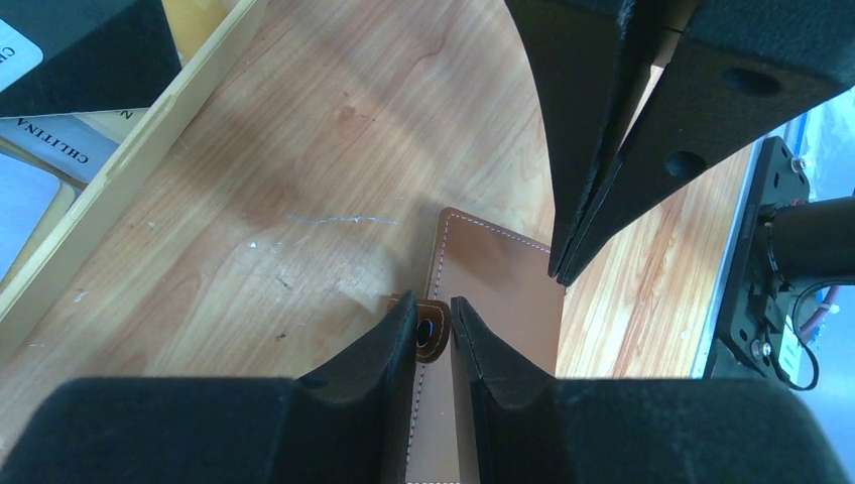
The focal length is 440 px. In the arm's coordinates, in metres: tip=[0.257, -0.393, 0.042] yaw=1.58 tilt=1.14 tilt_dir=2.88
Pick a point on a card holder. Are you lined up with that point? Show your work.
Card holder: at (488, 269)
Spot straight below the gripper: (431, 300)
Offset right in the image ≈ 0.034 m
Offset up in the image ≈ 0.015 m
Image right, in the arm's axes = (cos(yaw), sin(yaw)) = (cos(1.58), sin(1.58)) = (-0.009, 1.000)
Image up, in the arm's axes = (-sin(yaw), cos(yaw)) = (-1.000, -0.009)
Move = offset right × image right + offset up × image up = 0.034 × (-0.009, 1.000) + 0.015 × (-1.000, -0.009) = (-0.015, 0.034) m
New position = tip + move = (0.257, -0.393) + (-0.015, 0.034) = (0.242, -0.359) m
Length of the move = √((-0.015)² + 0.034²) = 0.037 m
Lined up (within 0.02 m)? 0.037 ≥ 0.02, so no
